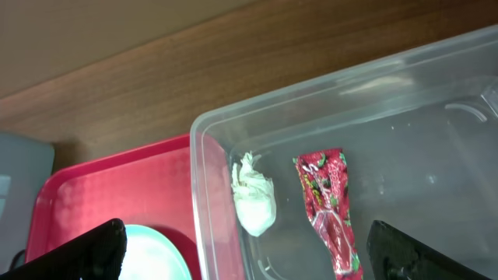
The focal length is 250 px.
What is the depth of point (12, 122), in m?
0.477
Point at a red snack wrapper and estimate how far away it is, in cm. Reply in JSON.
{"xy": [320, 166], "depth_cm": 28.2}
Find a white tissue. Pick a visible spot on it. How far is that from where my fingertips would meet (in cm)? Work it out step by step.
Where the fingertips would meet: at (246, 231), depth ~ 9.5 cm
White tissue: at (251, 186), depth ~ 27.4 cm
Ahead = object depth - fingertip depth = 27.4 - 9.5 = 17.9 cm
Right of the fingertips ~ 0.6 cm
Down from the fingertips ~ 1.6 cm
Total distance = sqrt(ahead**2 + right**2 + down**2) = sqrt(17.9**2 + 0.6**2 + 1.6**2) = 18.0 cm
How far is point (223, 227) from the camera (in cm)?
24.0
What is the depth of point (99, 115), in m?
0.424
